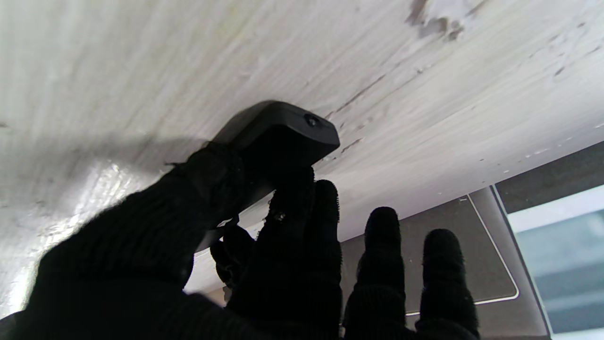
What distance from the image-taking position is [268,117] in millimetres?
93

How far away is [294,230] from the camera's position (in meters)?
0.104

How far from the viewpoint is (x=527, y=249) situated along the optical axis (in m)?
0.356

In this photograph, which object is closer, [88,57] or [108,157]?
[88,57]

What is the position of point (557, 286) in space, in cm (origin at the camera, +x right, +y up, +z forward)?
(33.8, -14.7, 33.1)

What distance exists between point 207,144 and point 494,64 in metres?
0.123

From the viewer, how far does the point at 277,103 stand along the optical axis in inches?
3.74

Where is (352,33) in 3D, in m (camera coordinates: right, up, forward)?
(0.015, 0.041, 0.075)

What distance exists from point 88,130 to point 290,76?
0.219 feet

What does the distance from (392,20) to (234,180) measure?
0.072 metres

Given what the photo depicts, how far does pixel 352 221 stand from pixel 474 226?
0.216 m

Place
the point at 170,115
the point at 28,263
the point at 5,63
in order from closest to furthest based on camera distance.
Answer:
the point at 5,63 → the point at 170,115 → the point at 28,263

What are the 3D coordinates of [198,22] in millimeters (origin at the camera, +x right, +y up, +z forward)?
(-24, 36, 61)

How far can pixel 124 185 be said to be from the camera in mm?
115

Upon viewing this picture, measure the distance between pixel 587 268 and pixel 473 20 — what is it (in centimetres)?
42.1

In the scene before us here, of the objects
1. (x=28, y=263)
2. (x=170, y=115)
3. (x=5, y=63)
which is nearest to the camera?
(x=5, y=63)

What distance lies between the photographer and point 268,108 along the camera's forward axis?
9.5 centimetres

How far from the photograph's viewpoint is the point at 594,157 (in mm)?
321

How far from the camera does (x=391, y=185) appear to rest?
22.5 cm

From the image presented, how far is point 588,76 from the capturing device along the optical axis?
5.40 inches

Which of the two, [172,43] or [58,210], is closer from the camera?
[172,43]

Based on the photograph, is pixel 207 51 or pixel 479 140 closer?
pixel 207 51

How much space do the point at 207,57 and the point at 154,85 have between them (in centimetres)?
1.8
